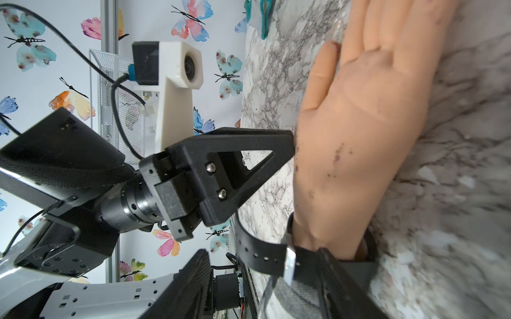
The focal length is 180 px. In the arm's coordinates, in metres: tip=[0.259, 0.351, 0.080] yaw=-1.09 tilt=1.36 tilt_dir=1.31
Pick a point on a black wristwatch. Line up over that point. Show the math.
Black wristwatch: pixel (284, 260)
Spot straight below the gripper: (303, 257)
Offset right in the picture ≈ -0.007 m
Offset up in the picture ≈ -0.003 m
Picture right, in the arm's axes = (cos(yaw), sin(yaw)) = (cos(-1.09), sin(-1.09)) = (0.462, -0.887)
Picture up, in the arm's axes = (-sin(yaw), cos(yaw)) = (0.887, 0.462)
Move = offset right × picture right + offset up × picture up = -0.007 × (0.462, -0.887) + (-0.003) × (0.887, 0.462) = (-0.006, 0.005) m
Goal = tip + move = (0.259, 0.351) + (-0.006, 0.005) = (0.253, 0.356) m
Length of the move = √((-0.006)² + 0.005²) = 0.008 m
Lined up before moving (within 0.02 m)? 0.008 < 0.02, so yes
